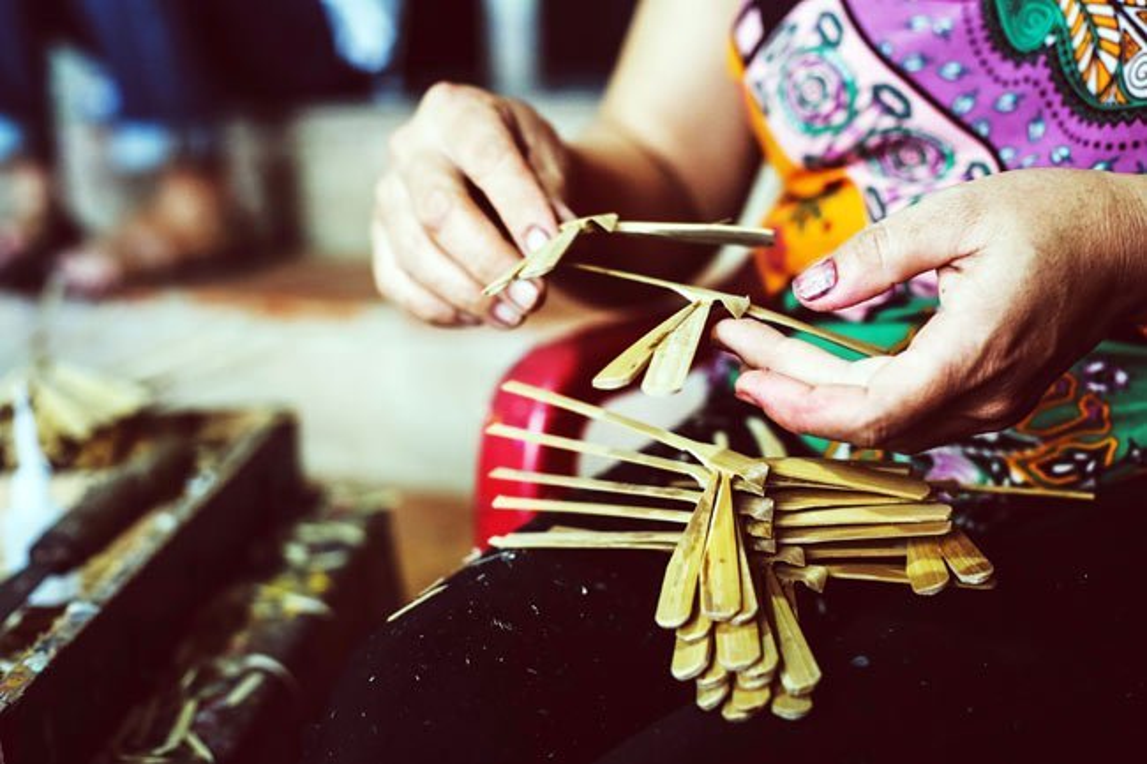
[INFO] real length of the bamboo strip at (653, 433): 9.4 centimeters
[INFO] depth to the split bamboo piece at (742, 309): 47.6 centimeters
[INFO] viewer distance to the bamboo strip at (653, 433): 51.8 centimeters
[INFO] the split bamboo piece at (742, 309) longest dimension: 10.4 centimeters
